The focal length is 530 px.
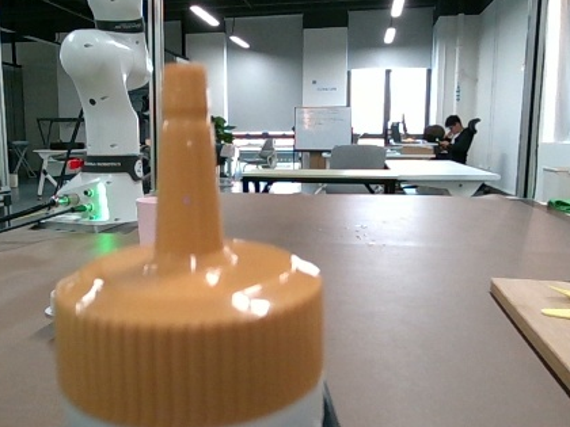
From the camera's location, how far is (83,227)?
40.67 inches

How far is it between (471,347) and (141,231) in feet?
1.109

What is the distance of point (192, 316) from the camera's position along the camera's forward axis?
3.45 inches

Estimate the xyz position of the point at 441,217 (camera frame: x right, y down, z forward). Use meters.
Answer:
(0.367, 0.009, 1.265)

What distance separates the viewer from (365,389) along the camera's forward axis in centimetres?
40.1

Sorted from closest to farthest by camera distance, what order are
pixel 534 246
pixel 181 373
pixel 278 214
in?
pixel 181 373 < pixel 534 246 < pixel 278 214

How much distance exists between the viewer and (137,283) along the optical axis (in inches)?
3.72

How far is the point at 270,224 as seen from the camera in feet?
3.737

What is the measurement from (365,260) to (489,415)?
0.456 metres

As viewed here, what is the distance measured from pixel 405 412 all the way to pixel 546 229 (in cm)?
89.8

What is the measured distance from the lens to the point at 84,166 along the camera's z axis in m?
1.070

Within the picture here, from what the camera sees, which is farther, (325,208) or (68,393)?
(325,208)

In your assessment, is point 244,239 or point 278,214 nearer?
point 244,239

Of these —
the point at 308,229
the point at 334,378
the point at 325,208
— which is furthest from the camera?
the point at 325,208

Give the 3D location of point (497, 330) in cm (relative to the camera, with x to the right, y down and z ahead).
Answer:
(20.9, 11.5, 53.2)

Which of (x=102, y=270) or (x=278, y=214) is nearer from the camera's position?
(x=102, y=270)

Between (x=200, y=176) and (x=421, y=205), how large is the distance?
4.735 ft

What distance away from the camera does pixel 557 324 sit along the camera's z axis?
503 millimetres

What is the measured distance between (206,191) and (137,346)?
0.104ft

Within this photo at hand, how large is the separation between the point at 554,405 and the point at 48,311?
47.0 centimetres

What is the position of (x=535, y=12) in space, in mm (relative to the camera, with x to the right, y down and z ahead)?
(726, -585, 1569)

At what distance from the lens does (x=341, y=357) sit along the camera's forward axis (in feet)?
1.510

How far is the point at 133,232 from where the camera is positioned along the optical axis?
1018mm
